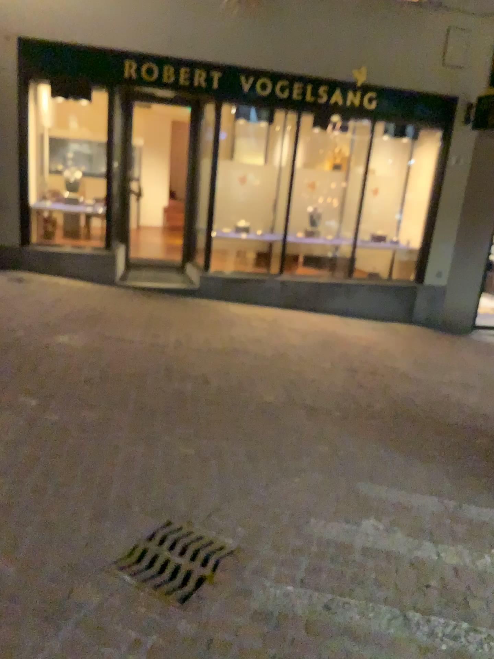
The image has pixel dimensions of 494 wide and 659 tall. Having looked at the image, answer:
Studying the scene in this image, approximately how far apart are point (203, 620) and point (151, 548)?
0.48 metres

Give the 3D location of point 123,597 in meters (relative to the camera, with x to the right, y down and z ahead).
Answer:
(-0.46, 1.02, 2.06)

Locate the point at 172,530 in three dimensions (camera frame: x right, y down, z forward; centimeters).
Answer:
(-34, 96, 256)

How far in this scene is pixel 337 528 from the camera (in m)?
2.80

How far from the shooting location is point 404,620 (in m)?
2.13

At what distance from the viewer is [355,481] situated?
3.41 meters

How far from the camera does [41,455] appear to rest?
2.99 meters

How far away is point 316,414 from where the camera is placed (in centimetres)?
450

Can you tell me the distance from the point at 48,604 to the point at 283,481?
1.58 meters

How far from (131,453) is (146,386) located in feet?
4.04

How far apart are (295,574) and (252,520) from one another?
0.45m

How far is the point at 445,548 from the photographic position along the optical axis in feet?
9.04

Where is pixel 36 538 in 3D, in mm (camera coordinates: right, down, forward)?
(-872, 896, 2297)

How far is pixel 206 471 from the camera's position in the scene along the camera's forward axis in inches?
126

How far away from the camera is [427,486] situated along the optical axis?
11.6 ft

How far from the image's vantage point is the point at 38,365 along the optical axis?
14.4 feet
